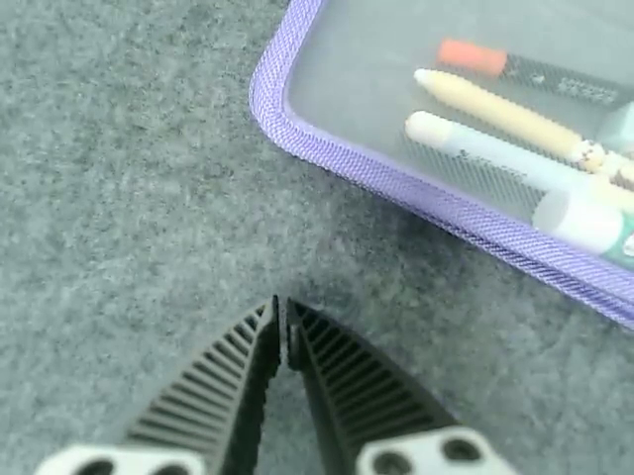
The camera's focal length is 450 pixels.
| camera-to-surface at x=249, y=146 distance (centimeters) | 16 |
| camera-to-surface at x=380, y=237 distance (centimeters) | 16 |
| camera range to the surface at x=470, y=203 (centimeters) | 15 |
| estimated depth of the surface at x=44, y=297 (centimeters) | 14 |
